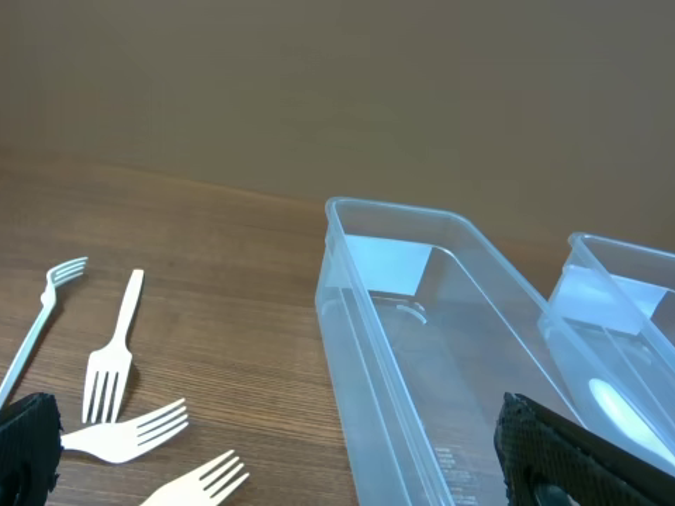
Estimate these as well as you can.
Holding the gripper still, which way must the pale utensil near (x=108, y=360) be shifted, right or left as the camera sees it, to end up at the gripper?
right
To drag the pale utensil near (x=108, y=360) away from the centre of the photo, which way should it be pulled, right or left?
left
